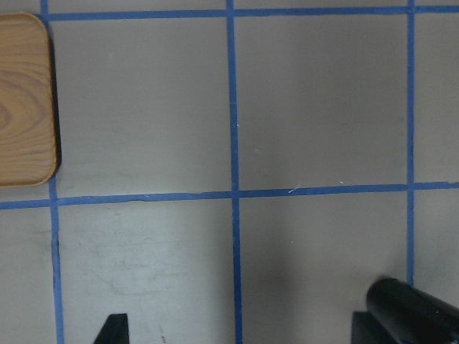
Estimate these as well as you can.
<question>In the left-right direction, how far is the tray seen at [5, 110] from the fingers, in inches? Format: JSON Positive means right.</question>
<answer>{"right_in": -10.9}</answer>
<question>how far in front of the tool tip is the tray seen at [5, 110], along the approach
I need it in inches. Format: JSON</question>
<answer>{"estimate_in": 12.9}</answer>
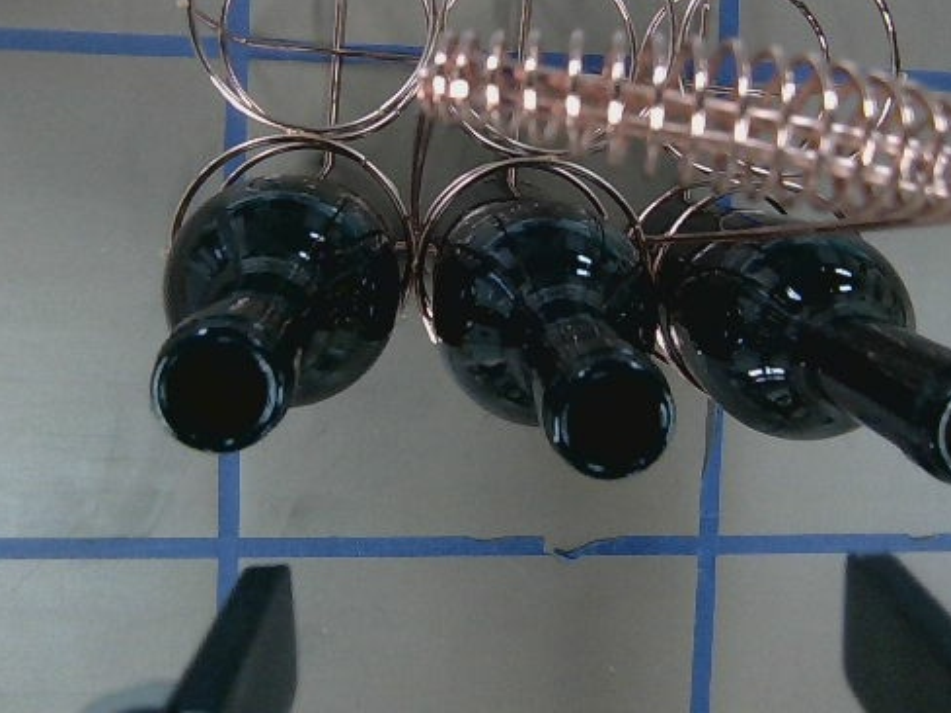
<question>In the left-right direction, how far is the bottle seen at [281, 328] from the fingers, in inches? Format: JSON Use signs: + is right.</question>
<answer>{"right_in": -2.3}</answer>
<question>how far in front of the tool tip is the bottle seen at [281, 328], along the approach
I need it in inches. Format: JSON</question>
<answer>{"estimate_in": 1.4}</answer>
